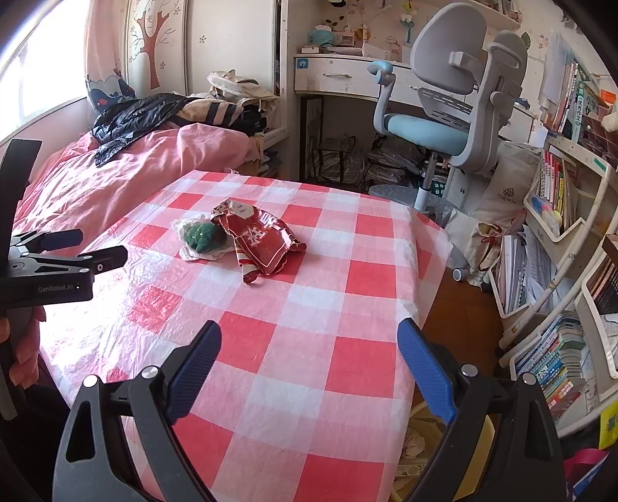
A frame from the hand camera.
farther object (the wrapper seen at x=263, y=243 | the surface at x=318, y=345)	wrapper seen at x=263, y=243
